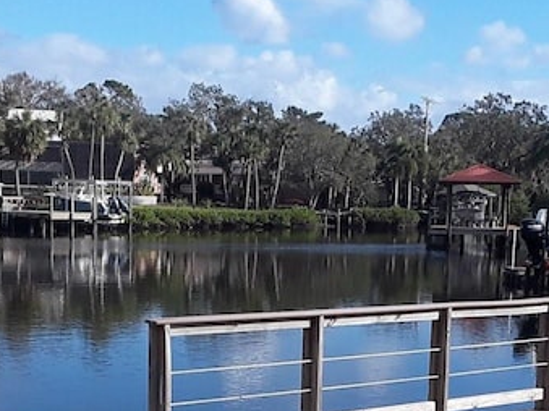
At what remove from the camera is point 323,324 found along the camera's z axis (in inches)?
283

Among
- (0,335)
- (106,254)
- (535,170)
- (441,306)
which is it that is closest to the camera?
(441,306)

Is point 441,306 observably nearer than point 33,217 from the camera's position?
Yes

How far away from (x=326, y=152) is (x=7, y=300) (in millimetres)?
50569

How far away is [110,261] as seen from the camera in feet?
134

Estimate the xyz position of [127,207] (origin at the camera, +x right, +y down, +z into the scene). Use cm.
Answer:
(-917, 15, 6069)

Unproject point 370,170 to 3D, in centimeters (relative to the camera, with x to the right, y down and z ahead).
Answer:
(738, -268, 7598)

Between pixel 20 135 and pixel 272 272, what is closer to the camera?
pixel 272 272

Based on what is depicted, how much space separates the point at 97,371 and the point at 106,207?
44506mm

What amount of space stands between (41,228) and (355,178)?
26729mm

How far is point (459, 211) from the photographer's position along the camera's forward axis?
58.0 metres

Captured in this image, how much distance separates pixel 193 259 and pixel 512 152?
44.2m

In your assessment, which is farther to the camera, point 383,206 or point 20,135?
point 383,206

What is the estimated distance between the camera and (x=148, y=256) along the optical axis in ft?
144

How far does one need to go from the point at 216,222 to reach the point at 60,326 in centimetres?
4353

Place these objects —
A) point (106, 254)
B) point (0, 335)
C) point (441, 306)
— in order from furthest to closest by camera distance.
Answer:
point (106, 254) > point (0, 335) > point (441, 306)

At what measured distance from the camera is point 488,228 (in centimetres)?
5011

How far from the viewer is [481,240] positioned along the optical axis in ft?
201

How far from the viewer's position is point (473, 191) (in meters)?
63.2

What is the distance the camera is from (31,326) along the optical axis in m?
21.1

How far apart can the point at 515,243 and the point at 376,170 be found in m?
32.4

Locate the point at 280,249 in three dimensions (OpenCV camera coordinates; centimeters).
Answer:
(32, 225, 4945)

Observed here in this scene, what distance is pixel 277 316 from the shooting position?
6949 millimetres
